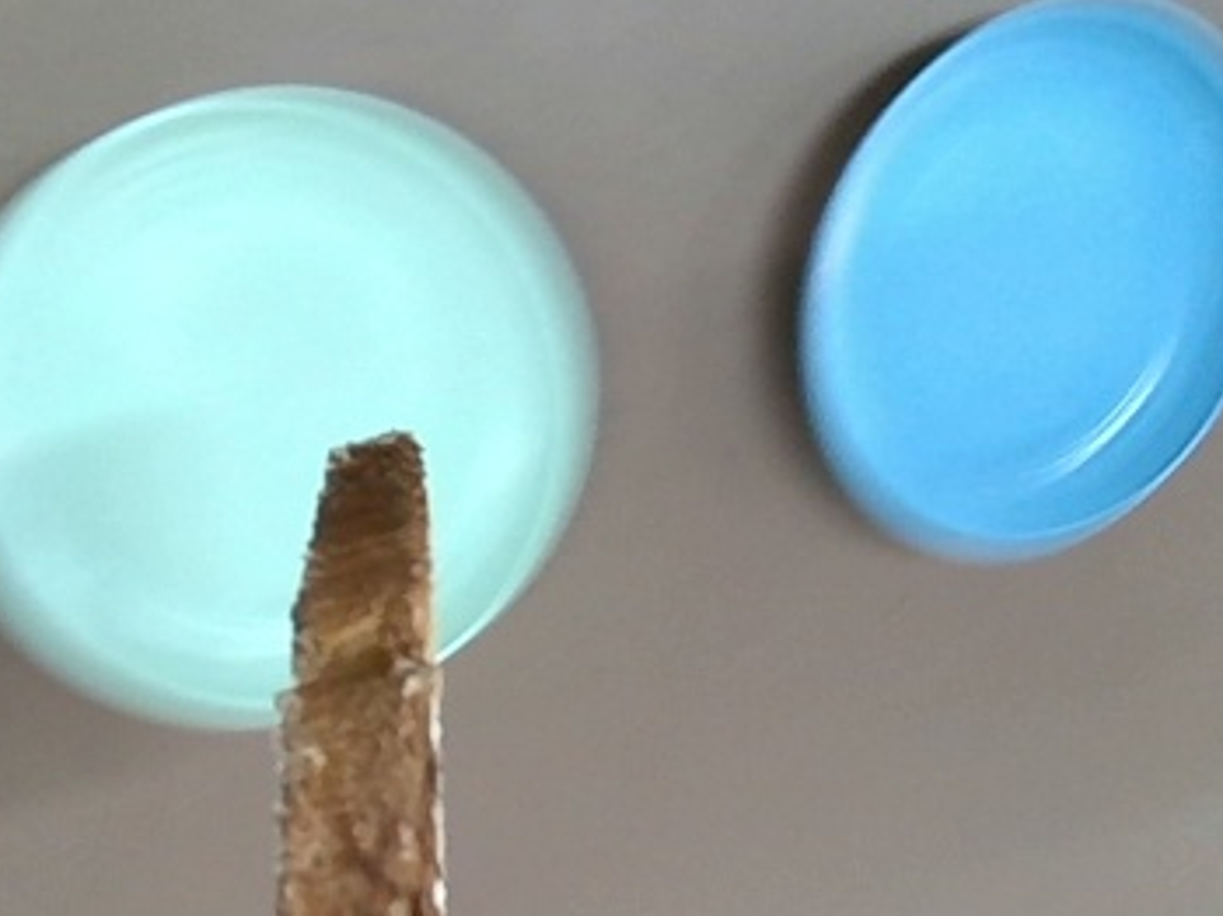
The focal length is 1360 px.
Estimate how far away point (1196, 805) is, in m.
0.631
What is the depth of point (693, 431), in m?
0.494
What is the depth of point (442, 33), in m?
0.425
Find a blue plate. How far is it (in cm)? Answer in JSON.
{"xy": [1046, 270], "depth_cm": 50.5}
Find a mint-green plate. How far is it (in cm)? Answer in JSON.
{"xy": [256, 400], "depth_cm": 43.8}
